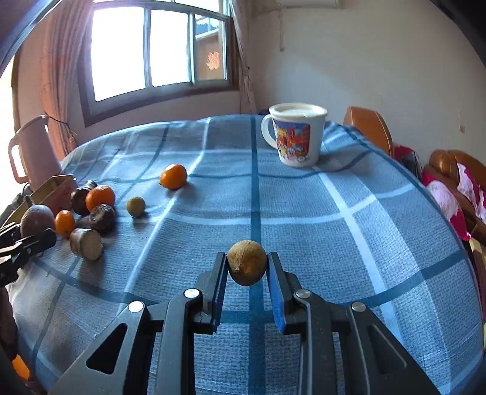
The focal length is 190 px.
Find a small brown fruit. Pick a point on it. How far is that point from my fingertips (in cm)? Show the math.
Where the fingertips would meet: at (246, 260), depth ~ 12.9 cm
Small brown fruit: at (247, 266), depth ~ 10.2 cm
Forward = object depth - fingertip depth = 10.2 - 12.9 = -2.7 cm
Right of the fingertips ~ 0.0 cm
Down from the fingertips ~ -0.4 cm
Distance = sqrt(forward**2 + right**2 + down**2) = sqrt((-2.7)**2 + 0.0**2 + (-0.4)**2) = 2.7 cm
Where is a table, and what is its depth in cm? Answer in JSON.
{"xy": [334, 243], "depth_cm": 16.4}
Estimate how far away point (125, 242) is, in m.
0.173
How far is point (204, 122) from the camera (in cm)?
38.9
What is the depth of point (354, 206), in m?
0.184
